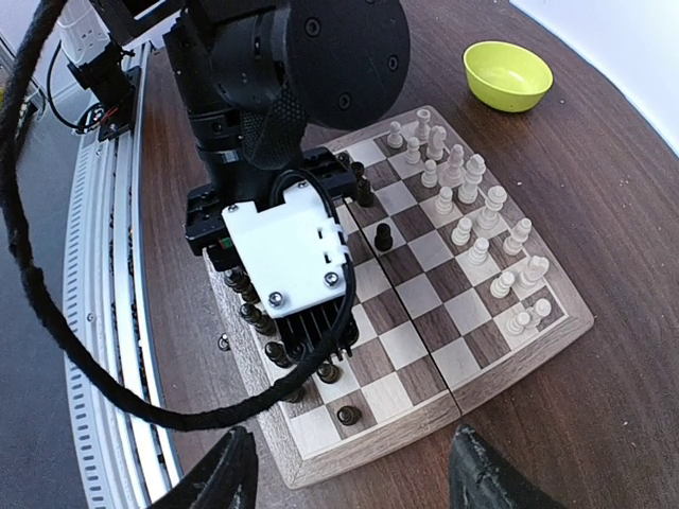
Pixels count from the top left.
- side shift to align with the board near (437, 352) (inches): right by 2.7
- end effector lateral offset to the dark pawn near (383, 238) (inches): right by 1.1
- fingertip plane to the board near (437, 352) (inches): 5.8
